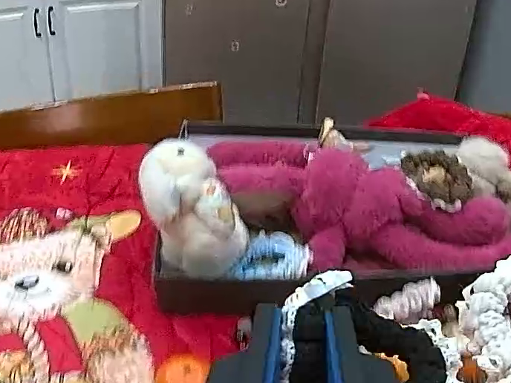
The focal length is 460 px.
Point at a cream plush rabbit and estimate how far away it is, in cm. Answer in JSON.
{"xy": [191, 203], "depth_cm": 28.7}
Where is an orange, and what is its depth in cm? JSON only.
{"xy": [180, 378], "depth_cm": 23.7}
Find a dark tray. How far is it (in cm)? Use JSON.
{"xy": [191, 290], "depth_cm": 29.2}
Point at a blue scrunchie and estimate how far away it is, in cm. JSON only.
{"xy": [267, 254], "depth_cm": 34.0}
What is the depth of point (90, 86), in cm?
157.5
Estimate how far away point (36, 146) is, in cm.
57.1
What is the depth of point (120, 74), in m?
1.58
